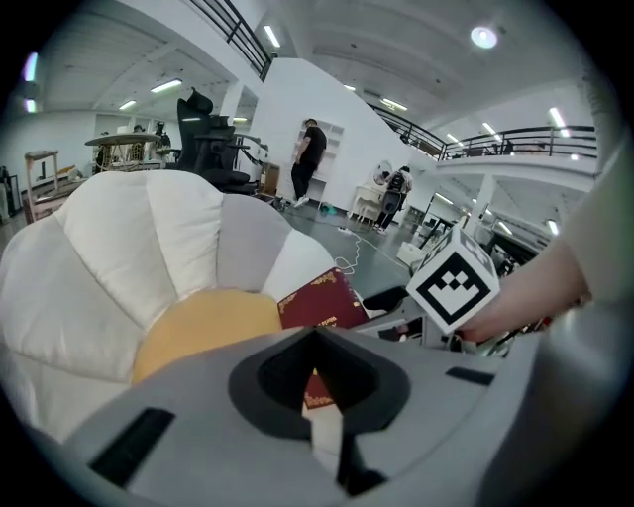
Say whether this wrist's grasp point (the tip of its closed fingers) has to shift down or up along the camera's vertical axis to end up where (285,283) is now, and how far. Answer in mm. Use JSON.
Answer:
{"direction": "down", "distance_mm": 37}

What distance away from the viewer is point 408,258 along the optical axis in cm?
168.8

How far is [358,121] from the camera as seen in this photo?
8.445 ft

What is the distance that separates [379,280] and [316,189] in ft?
9.37

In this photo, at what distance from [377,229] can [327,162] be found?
1.83m

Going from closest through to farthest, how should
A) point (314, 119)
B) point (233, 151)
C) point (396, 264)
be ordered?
point (396, 264), point (233, 151), point (314, 119)

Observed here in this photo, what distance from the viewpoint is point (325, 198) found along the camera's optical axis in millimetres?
3408

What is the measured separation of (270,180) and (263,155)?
58.1 centimetres

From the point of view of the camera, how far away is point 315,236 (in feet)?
5.28

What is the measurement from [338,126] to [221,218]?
3.54m

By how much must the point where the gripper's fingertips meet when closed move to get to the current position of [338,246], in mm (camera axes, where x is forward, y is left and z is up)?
(1455, -226, 131)

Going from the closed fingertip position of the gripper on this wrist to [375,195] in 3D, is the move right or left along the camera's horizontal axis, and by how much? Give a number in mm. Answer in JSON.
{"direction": "right", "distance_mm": 1272}

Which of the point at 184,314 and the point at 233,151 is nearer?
the point at 184,314

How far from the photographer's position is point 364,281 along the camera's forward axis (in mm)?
1120

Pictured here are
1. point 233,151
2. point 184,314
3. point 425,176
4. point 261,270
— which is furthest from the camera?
point 425,176

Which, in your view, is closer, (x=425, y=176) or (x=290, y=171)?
(x=290, y=171)

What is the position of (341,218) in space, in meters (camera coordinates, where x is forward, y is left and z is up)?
(2.879, -0.496, 0.694)

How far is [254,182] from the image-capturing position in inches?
103.70

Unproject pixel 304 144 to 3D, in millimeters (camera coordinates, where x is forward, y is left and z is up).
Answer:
(2372, 211, 2006)

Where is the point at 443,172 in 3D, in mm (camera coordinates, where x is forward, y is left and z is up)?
(3548, -4039, 2569)

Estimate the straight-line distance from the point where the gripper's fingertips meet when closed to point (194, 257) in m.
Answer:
0.40

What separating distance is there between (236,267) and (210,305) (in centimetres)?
13.2

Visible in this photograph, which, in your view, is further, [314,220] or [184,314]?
[314,220]

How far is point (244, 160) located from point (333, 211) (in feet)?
6.52

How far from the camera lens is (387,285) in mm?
1163

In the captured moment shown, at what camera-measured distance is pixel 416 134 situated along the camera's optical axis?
3613mm

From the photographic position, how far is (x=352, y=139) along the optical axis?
2.75 meters
